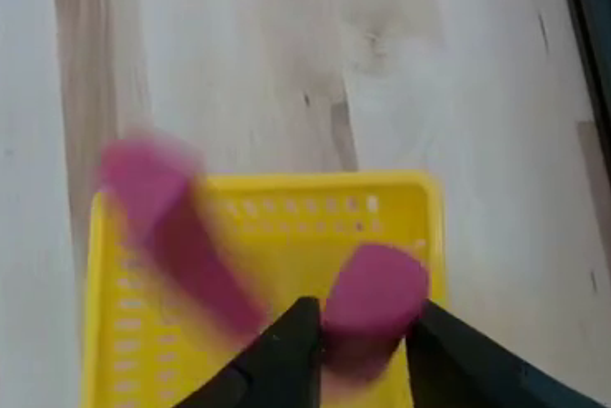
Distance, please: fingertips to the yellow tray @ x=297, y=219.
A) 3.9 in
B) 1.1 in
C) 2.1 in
A)
